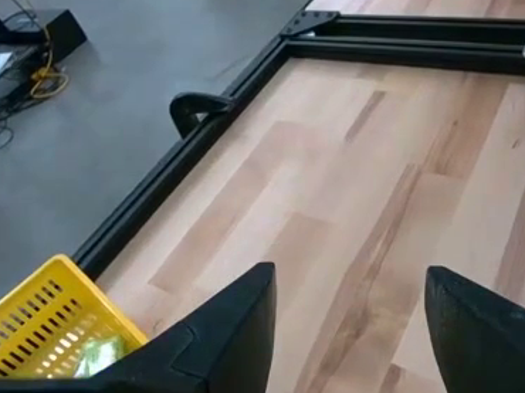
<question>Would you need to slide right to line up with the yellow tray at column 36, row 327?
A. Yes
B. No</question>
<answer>B</answer>
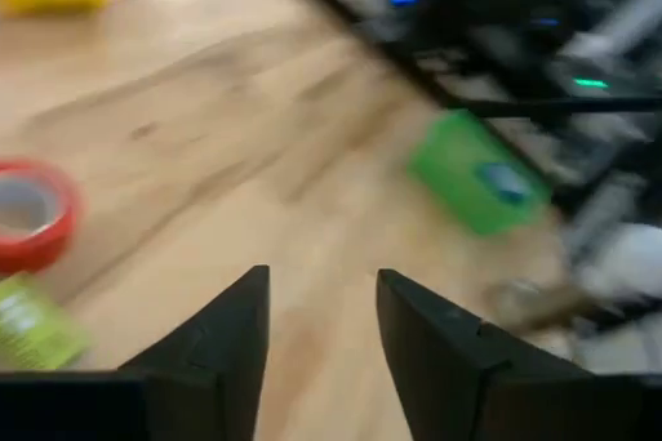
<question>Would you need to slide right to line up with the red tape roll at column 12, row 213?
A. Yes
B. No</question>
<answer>B</answer>
